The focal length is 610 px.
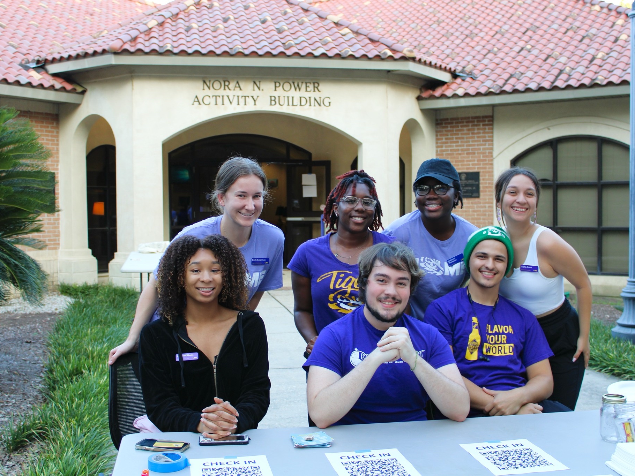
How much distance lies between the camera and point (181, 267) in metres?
2.92

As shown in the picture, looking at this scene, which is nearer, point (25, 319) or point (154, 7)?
point (25, 319)

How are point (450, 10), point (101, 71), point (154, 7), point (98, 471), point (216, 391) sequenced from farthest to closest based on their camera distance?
point (154, 7) > point (450, 10) > point (101, 71) > point (98, 471) > point (216, 391)

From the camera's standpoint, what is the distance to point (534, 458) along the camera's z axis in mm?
2221

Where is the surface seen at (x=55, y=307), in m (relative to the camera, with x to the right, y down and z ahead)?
(-4.44, 1.17, 10.28)

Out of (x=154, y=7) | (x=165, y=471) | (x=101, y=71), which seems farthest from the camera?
(x=154, y=7)

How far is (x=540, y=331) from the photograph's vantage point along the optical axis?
10.4ft

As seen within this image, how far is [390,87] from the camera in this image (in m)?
11.7

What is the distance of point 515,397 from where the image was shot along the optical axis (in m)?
2.96

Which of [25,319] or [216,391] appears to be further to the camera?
[25,319]

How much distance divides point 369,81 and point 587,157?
14.5 ft

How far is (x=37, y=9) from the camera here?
14.6 meters

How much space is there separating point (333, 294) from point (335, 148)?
38.0 ft

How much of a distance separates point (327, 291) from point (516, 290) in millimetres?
1029

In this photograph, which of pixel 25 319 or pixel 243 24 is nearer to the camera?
pixel 25 319

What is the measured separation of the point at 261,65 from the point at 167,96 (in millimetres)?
1833

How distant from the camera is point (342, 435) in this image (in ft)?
8.08

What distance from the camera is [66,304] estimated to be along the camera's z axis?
10474 mm

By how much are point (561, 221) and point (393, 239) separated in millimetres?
9530

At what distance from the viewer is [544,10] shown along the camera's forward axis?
547 inches

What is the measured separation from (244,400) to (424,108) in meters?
10.4

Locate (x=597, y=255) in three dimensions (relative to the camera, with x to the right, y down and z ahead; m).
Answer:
(5.38, 0.33, 11.69)

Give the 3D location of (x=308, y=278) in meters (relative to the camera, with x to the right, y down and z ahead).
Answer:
(-0.05, 0.23, 3.45)
